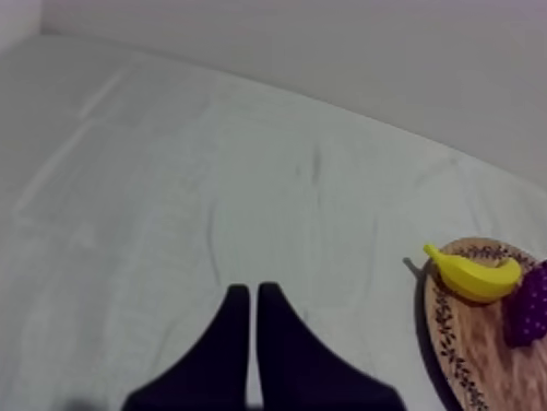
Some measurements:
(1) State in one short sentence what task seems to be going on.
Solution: A gripper seems to be picking up or placing toy-like fruit on a round plate.
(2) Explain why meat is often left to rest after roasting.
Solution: Resting lets the juices settle back through the meat, so less runs out when it is cut.
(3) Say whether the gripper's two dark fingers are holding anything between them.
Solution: Empty, holding nothing
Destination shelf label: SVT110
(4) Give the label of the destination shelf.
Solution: SVT110
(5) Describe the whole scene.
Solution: A pale, slightly creased surface fills most of the view, with a plain wall behind it. At the right edge is a round brown plate with a dark patterned rim, holding a yellow banana and a purple item with light dots. Two dark gripper fingers point in from the bottom.
(6) Can you tell how much farther the camera is from the spot at pixel (490, 237) than from the spot at pixel (163, 247), in mm? Leave out the unit.
Solution: 163
